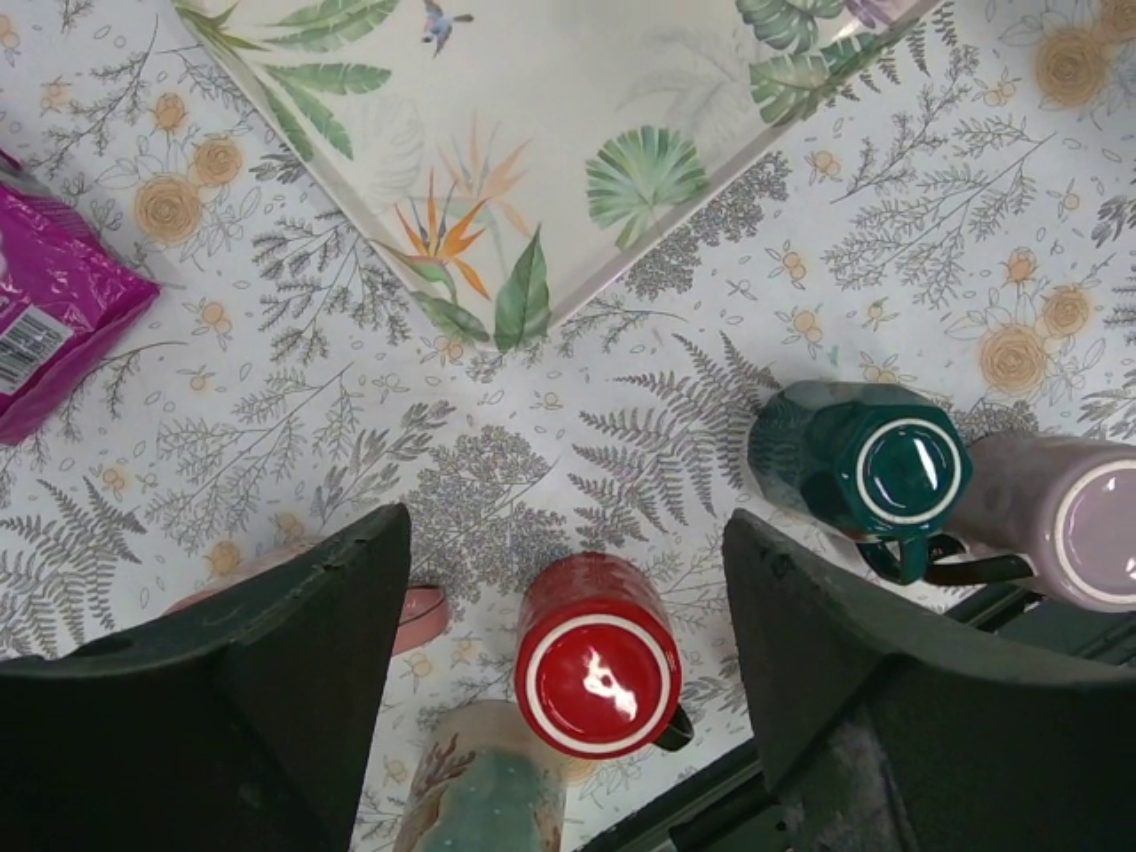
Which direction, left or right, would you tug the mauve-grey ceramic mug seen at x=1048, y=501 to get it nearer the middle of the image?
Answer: left
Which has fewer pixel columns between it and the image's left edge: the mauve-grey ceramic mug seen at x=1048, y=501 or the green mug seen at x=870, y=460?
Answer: the green mug
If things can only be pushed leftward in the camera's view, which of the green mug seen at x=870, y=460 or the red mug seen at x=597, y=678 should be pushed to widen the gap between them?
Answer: the red mug
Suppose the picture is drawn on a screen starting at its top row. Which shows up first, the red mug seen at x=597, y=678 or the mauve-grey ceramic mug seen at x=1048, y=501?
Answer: the mauve-grey ceramic mug
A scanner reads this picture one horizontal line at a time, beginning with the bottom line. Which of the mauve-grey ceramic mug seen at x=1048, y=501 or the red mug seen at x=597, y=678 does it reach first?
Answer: the red mug
